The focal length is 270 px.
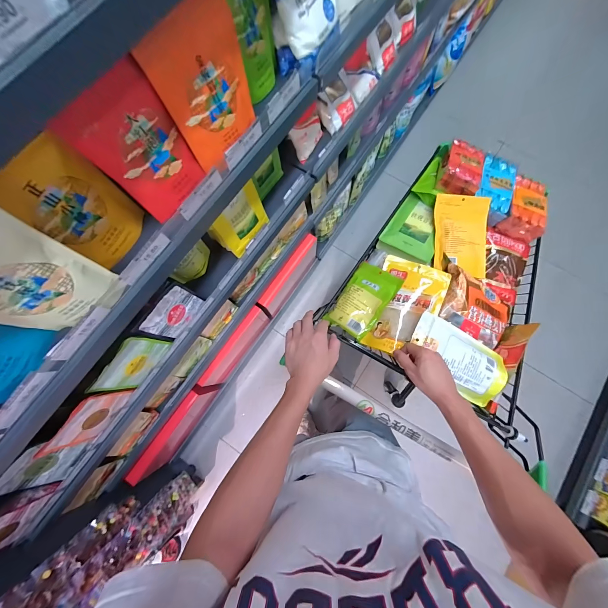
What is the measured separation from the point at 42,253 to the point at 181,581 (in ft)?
1.28

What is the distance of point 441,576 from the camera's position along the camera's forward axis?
0.686 ft

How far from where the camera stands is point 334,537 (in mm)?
293

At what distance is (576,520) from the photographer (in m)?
1.11

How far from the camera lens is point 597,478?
45.24 inches

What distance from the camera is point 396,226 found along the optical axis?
74.2 centimetres

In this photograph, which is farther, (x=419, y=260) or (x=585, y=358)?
(x=585, y=358)

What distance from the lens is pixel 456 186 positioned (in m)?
0.75

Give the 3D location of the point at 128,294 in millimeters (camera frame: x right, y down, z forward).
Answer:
(-301, -16, 455)

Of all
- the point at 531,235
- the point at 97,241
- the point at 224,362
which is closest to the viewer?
the point at 97,241

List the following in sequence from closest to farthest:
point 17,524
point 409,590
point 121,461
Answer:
point 409,590, point 17,524, point 121,461

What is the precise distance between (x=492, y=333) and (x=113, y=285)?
80.0 centimetres

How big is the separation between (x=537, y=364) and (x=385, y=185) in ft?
4.59

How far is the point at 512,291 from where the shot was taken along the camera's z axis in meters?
0.71

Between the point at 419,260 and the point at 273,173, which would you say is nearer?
the point at 419,260

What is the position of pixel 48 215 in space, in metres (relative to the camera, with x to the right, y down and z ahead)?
(-0.329, -0.114, 0.342)

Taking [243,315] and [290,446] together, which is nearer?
[290,446]

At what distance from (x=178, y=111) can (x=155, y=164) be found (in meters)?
0.08

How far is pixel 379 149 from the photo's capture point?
145.0 cm

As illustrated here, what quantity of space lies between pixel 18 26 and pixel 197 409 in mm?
1309

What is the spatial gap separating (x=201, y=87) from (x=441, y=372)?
59.4cm

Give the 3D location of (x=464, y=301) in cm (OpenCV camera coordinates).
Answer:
(37.1, -0.5, 61.2)

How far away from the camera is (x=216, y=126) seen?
42.9 centimetres
